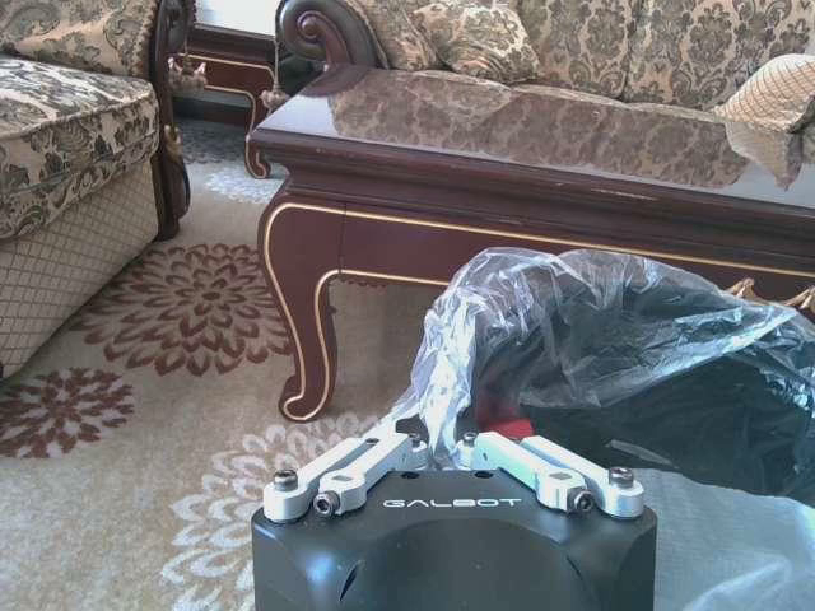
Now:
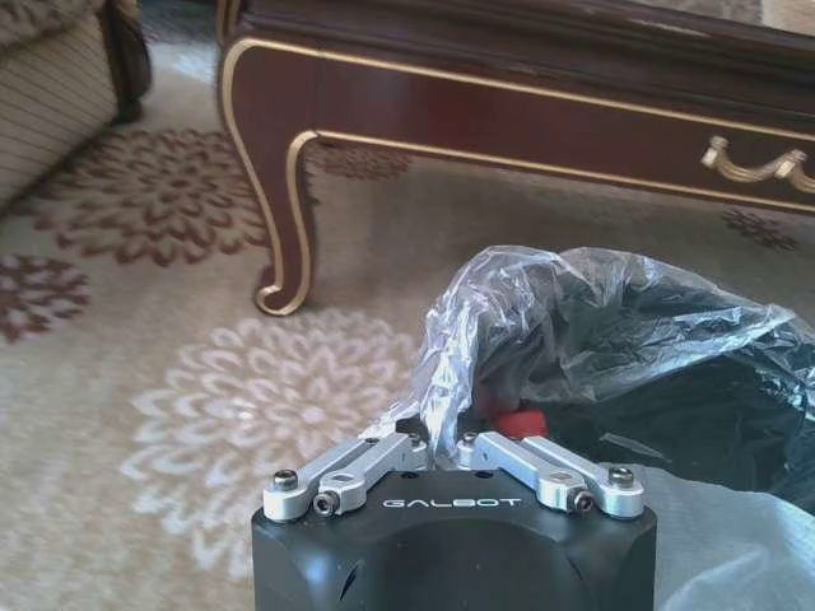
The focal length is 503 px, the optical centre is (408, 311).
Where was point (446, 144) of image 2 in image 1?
[448, 278]
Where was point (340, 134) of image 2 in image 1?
[360, 272]
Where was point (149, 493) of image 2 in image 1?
[187, 596]
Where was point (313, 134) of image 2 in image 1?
[337, 271]
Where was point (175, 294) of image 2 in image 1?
[208, 402]
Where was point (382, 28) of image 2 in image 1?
[394, 194]
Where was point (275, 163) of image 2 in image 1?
[304, 294]
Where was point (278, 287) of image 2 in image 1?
[301, 395]
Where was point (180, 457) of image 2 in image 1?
[214, 560]
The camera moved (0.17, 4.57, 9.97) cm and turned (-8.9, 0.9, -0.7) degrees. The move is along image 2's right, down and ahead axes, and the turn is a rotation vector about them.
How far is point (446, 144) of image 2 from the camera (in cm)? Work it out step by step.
Same point in image 1: (448, 278)
Lens distortion: small
With the camera's turn undone = (448, 278) rotated by (8.9, -0.9, 0.7) degrees = (442, 199)
Parallax in y = 199 - 144 = 55 px
Pixels from centre = 199 - 311 = -112 px
Depth = (focal length * move down - pixels from centre * move ahead) / parallax = (503 * 4.57 - (-112) * 9.97) / 55 = (2298.71 - (-1116.64)) / 55 = 3415.35 / 55 = 62.1 cm
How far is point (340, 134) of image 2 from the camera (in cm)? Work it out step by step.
Same point in image 1: (360, 272)
Lens distortion: small
With the camera's turn undone = (360, 272) rotated by (8.9, -0.9, 0.7) degrees = (352, 191)
Parallax in y = 191 - 134 = 57 px
Pixels from centre = 191 - 311 = -120 px
Depth = (focal length * move down - pixels from centre * move ahead) / parallax = (503 * 4.57 - (-120) * 9.97) / 57 = (2298.71 - (-1196.4)) / 57 = 3495.11 / 57 = 61.3 cm
